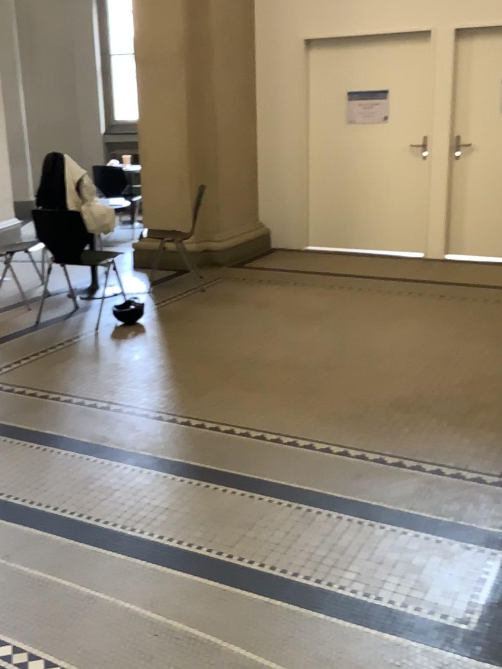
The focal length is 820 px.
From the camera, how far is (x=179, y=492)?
323 cm

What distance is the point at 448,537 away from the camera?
9.36ft

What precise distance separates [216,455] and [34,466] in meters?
0.78

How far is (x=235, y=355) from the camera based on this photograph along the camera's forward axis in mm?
4868

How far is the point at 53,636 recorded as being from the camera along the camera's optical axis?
237cm

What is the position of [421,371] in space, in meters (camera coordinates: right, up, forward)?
(0.93, -0.20, 4.51)

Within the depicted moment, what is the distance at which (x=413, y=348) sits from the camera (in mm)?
4890

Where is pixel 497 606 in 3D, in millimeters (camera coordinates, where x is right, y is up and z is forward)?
(731, -807, 2473)

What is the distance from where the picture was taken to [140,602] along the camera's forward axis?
2.52 meters

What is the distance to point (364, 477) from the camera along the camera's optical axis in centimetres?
333

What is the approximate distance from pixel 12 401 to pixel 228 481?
4.81 ft

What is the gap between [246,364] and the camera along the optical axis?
15.5ft

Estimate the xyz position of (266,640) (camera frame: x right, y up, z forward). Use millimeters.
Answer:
(42, -867, 2339)

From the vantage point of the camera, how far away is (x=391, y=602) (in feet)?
8.21
